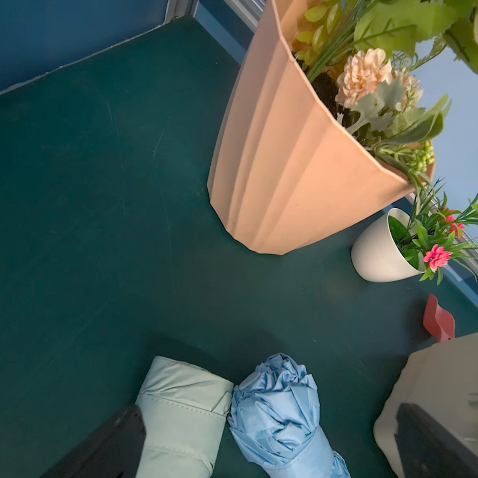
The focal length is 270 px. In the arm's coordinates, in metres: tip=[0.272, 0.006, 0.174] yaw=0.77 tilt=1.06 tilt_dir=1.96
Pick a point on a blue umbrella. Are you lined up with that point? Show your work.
Blue umbrella: pixel (274, 417)
Spot straight below the gripper: (169, 404)
Gap right in the image ≈ 0.074 m
Gap up in the image ≈ -0.009 m
Image right, in the arm's axes = (cos(yaw), sin(yaw)) = (cos(0.77), sin(0.77)) = (0.718, 0.696)
Image up, in the arm's axes = (-sin(yaw), cos(yaw)) = (-0.696, 0.718)
Move = gap right · image right + gap up · image up = 0.074 · (0.718, 0.696) + (-0.009) · (-0.696, 0.718) = (0.059, 0.045) m
Target = tip + move = (0.272, 0.006) + (0.059, 0.045) = (0.331, 0.051) m
Length of the move = √(0.059² + 0.045²) = 0.074 m
Lined up (within 0.02 m)? 0.074 ≥ 0.02, so no
